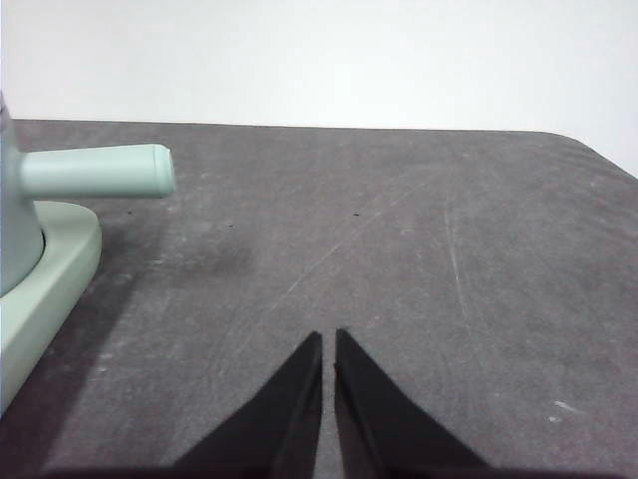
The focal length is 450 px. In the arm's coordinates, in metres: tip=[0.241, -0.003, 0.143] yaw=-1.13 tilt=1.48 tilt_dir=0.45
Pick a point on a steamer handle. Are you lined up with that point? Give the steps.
Steamer handle: at (95, 171)
Where the gripper would land if lowered vertically: below the image
Offset right in the image ~ -0.131 m
Offset up in the image ~ 0.146 m
Image right, in the arm's axes = (cos(yaw), sin(yaw)) = (cos(-1.13), sin(-1.13)) = (0.427, -0.904)
Image up, in the arm's axes = (-sin(yaw), cos(yaw)) = (0.904, 0.427)
Move = offset right * image right + offset up * image up = -0.131 * (0.427, -0.904) + 0.146 * (0.904, 0.427) = (0.076, 0.181) m
New position = tip + move = (0.241, -0.003) + (0.076, 0.181) = (0.317, 0.178) m
Length of the move = sqrt(0.076**2 + 0.181**2) = 0.196 m
Lined up (within 0.02 m)? 0.196 >= 0.02, so no
